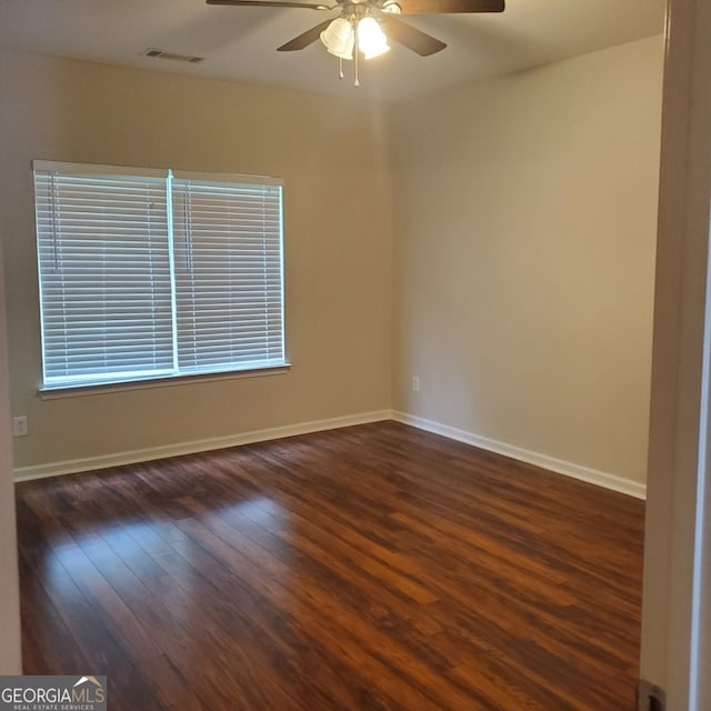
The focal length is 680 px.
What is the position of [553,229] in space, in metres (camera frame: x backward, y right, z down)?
(-4.18, 1.22, -0.77)

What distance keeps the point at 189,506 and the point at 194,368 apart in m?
1.27

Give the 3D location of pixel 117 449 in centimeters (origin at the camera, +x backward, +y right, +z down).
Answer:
(-449, -157, 62)

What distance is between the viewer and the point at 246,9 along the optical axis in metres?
3.23

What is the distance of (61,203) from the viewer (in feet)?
13.6

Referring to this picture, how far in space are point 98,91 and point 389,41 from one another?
1.84 metres

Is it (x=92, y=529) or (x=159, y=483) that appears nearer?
(x=92, y=529)

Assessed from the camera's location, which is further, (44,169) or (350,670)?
(44,169)

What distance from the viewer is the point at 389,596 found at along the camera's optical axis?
8.93ft

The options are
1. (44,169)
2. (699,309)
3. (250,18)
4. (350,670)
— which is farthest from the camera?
(44,169)

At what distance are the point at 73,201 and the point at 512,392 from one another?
10.0 ft

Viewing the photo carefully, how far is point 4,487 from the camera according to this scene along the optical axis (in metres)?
0.55

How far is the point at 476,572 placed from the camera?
2.92 meters

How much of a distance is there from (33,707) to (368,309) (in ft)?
13.9

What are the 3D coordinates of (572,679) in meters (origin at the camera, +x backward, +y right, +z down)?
(-2.18, 0.70, 1.04)

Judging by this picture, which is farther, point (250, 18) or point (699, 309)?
point (250, 18)

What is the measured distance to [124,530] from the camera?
342 cm

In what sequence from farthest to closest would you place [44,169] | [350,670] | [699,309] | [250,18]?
1. [44,169]
2. [250,18]
3. [350,670]
4. [699,309]

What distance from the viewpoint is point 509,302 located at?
454 cm

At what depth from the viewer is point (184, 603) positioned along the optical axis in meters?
2.68

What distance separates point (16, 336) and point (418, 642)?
2967mm

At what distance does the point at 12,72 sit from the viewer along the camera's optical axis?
12.8 ft

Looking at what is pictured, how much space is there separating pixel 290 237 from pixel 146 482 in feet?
6.68
